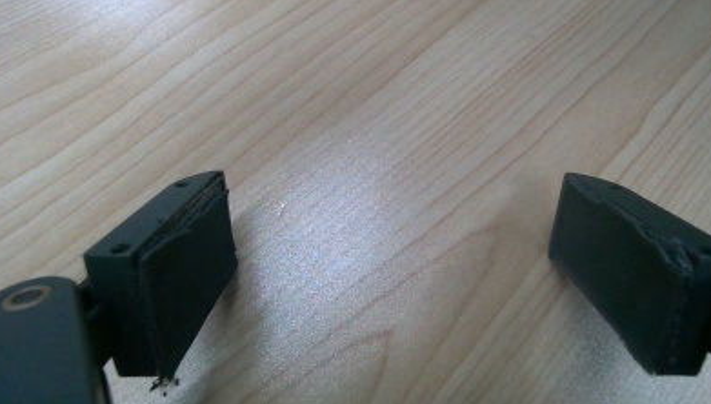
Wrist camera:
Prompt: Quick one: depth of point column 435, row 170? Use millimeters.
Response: 114 mm.

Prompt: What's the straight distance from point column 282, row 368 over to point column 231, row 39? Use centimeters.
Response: 10.6 cm.

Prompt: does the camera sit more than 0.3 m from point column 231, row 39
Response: No.

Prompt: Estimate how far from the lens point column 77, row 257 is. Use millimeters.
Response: 104 mm.

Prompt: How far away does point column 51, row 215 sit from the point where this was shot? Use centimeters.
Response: 10.8 cm.

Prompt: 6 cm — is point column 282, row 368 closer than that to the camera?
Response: No.

